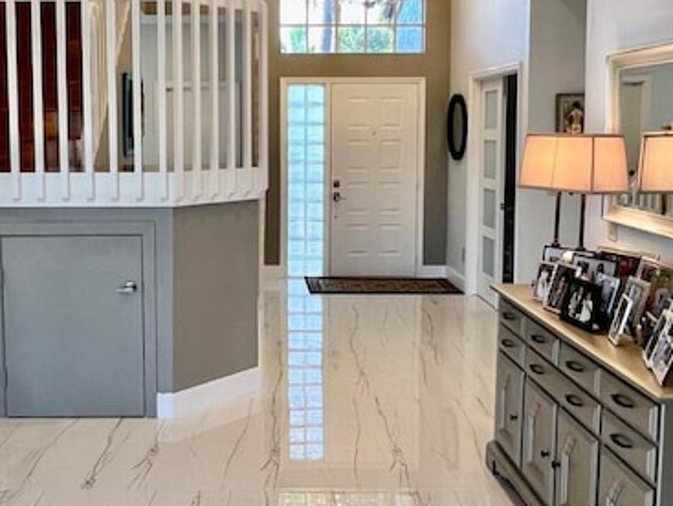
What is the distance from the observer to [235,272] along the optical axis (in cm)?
464

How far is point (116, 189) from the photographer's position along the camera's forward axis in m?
4.05

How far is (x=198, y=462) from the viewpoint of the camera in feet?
12.4

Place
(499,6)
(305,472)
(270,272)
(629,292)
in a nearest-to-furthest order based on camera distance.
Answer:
(629,292) < (305,472) < (499,6) < (270,272)

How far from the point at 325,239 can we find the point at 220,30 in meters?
3.96

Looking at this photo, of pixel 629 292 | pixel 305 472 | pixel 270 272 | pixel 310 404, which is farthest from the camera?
pixel 270 272

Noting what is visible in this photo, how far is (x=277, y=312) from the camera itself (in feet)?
22.1

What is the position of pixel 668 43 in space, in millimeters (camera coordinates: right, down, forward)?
(1251, -803, 3096)

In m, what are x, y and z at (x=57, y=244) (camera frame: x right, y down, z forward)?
(-1.51, -0.04, 4.12)

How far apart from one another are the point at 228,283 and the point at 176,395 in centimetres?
71

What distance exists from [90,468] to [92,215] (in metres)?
1.31

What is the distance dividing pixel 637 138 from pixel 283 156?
4965mm

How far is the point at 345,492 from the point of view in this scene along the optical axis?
3.52 meters

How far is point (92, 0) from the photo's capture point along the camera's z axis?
3911 mm

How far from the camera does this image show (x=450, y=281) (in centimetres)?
813

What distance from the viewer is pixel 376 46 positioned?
26.2 ft

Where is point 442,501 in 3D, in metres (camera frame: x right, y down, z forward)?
(0.44, 1.05, 3.49)

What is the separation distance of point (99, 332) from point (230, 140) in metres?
1.29

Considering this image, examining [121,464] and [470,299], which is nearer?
[121,464]

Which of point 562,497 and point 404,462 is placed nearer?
point 562,497

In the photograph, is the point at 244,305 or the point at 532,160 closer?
the point at 532,160

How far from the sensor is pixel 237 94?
175 inches

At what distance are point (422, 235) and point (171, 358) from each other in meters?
4.41
